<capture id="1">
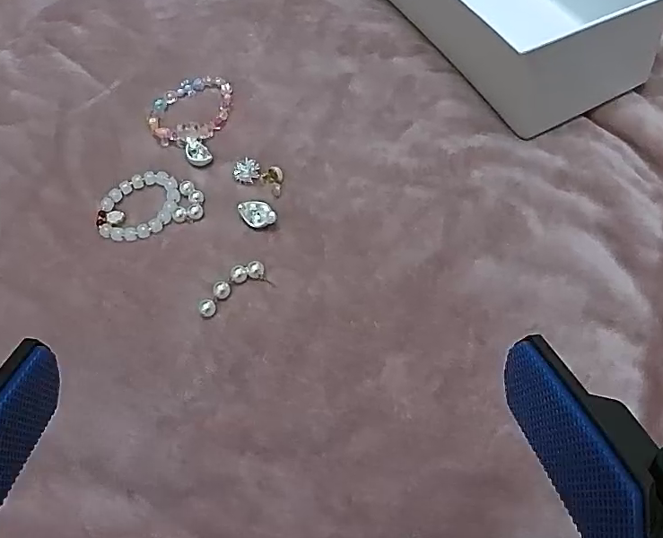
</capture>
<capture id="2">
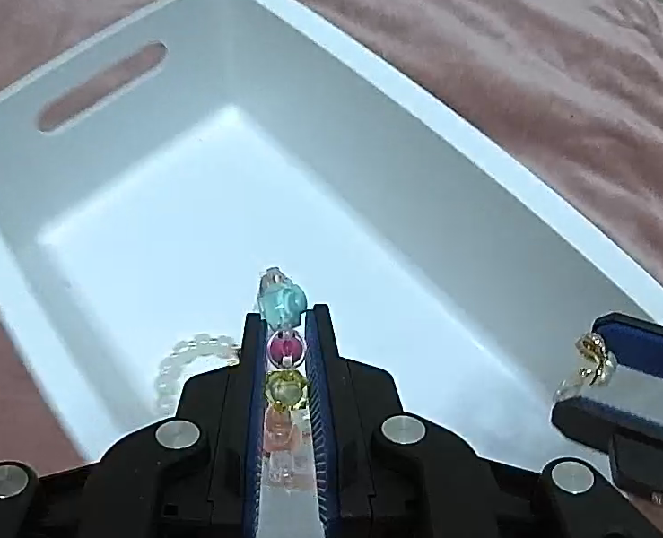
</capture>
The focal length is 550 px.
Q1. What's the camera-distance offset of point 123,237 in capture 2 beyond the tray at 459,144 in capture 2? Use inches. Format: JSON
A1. {"result_in": 3.2}

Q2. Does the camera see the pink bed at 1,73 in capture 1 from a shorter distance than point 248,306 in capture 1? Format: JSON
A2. {"result": false}

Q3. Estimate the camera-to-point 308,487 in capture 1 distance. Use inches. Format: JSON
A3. {"result_in": 11.5}

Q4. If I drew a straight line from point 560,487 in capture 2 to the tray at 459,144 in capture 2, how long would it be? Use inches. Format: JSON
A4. {"result_in": 6.1}

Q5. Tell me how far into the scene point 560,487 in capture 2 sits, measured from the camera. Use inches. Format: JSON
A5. {"result_in": 2.8}

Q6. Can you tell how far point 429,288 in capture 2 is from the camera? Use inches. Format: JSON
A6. {"result_in": 11.1}

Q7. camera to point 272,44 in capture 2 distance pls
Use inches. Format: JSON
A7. {"result_in": 10.0}

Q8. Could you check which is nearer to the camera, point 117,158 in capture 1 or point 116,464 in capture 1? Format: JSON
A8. {"result": "point 116,464 in capture 1"}

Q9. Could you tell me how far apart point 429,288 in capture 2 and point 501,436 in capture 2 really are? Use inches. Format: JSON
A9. {"result_in": 3.3}

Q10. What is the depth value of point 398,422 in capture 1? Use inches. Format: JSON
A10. {"result_in": 11.9}

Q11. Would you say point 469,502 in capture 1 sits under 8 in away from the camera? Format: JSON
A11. {"result": false}

